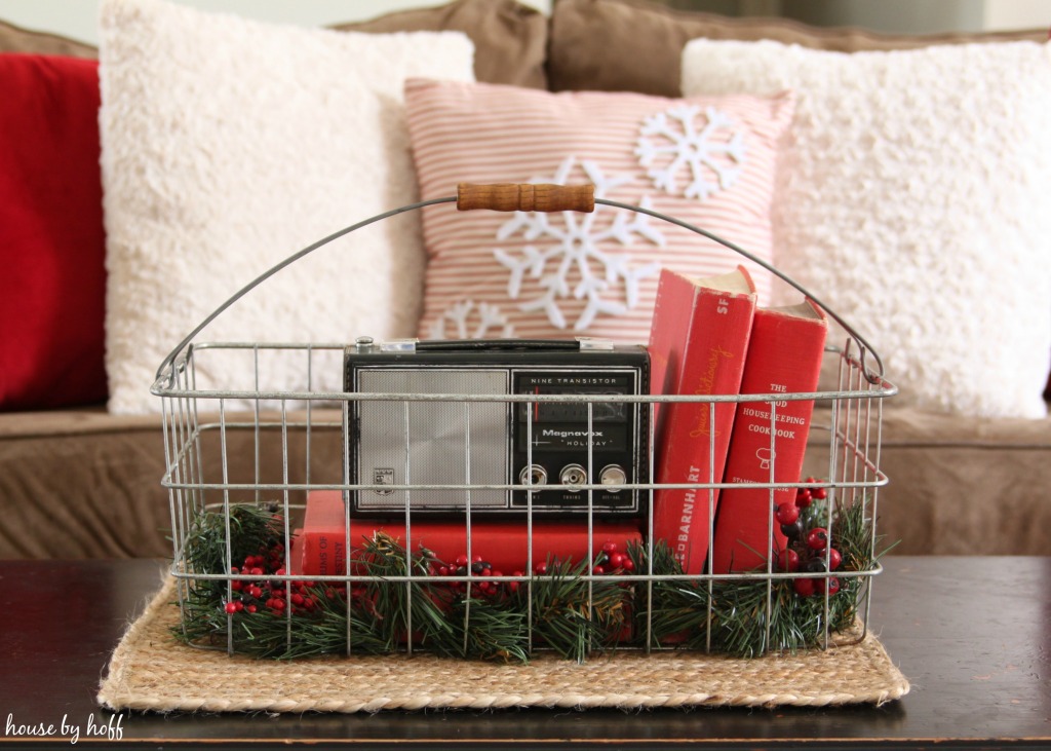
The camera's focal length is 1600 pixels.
**Question:** If you measured the jute placemat with a tape, what would you get along its longest side?
**Answer:** 533 mm

**Question:** If you measured the red hardcover book seen at (451, 537) with a tape, what would you get along its longest side?
**Answer:** 237 mm

**Question:** If you measured the pine garland with a tape, what would you get along its longest side?
**Answer:** 466 mm

**Question:** If you measured the wire basket with a tape, what would you get along its longest side?
**Answer:** 494 mm

**Question:** If you measured the vintage transistor radio with a tape, what would you get along its longest side?
**Answer:** 208 mm

